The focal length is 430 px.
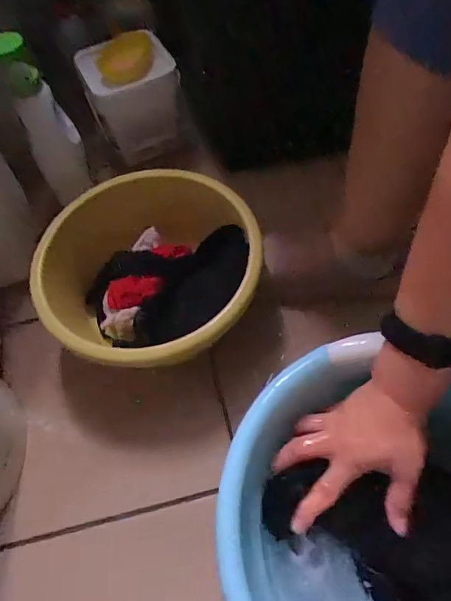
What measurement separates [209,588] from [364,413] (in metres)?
0.297

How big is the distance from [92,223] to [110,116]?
0.669 feet

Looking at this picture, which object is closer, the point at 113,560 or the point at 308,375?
the point at 308,375

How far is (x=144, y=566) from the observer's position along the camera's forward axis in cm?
51.6

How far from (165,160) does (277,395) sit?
0.570 metres

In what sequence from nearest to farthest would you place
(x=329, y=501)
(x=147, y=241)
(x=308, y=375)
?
1. (x=329, y=501)
2. (x=308, y=375)
3. (x=147, y=241)

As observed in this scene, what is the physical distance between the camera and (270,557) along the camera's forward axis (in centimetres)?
43.3

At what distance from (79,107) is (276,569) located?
2.294ft

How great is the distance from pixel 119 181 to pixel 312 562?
538mm

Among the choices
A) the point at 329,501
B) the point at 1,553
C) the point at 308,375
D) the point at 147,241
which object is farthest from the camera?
the point at 147,241

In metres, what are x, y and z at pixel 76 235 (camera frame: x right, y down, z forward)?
(-0.226, -0.099, 0.651)

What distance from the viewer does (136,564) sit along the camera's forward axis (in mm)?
516

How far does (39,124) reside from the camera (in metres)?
0.628

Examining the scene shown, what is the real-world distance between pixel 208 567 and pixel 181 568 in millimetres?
32

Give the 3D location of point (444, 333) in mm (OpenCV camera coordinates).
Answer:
(177, 27, 347)

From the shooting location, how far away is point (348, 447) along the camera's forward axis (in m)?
0.404

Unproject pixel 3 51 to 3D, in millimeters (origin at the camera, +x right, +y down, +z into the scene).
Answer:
(-289, -324, 558)

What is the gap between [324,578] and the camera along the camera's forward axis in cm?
42.7

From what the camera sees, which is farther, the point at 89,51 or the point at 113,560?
the point at 89,51

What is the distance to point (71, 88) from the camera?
0.666 m

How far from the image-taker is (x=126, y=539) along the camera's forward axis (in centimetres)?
52.2

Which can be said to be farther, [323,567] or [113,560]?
[113,560]

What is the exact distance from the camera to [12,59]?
0.553m
